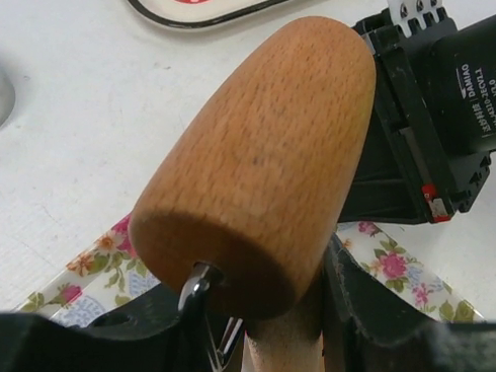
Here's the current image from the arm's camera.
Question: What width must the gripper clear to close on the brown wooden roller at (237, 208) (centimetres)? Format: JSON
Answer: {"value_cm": 3.2}

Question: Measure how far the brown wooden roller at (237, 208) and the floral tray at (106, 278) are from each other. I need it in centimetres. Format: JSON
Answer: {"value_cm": 20.6}

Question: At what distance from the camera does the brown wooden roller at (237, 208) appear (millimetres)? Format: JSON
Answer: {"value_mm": 68}

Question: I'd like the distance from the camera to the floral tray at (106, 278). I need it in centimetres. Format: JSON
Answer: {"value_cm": 24.3}

